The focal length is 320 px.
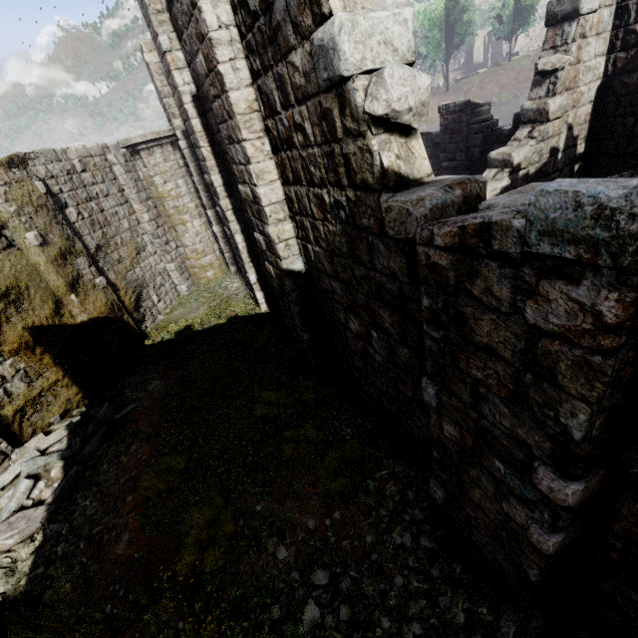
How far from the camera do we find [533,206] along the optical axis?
58.2 inches

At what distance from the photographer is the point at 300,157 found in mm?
4344

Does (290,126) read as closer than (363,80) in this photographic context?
No

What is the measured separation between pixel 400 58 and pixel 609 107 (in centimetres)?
939

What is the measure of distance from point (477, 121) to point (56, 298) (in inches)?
585

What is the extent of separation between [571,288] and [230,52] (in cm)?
524

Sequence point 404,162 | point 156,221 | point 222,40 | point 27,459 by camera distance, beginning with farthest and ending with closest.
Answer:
point 156,221 → point 27,459 → point 222,40 → point 404,162

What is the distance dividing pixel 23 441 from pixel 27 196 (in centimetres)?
607

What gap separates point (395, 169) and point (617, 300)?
2166 mm

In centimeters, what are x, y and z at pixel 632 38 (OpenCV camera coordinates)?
(742, -665, 755)

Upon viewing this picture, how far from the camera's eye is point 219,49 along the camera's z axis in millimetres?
4395

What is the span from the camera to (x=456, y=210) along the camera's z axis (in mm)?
2822

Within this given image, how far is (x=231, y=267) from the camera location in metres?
14.9

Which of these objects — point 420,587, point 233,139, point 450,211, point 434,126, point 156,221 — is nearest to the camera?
point 450,211

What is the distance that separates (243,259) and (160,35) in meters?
5.46

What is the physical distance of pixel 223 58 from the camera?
4449 millimetres

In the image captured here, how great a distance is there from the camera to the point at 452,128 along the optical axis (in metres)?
12.3

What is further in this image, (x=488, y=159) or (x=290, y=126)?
(x=488, y=159)

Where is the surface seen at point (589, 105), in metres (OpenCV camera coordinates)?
(7.19, -5.68, 8.47)

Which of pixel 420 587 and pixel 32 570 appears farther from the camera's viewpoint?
pixel 32 570

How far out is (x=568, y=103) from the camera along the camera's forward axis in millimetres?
8070

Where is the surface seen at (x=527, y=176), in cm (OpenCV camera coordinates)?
(549, -374, 839)

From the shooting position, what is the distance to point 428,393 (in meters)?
3.08
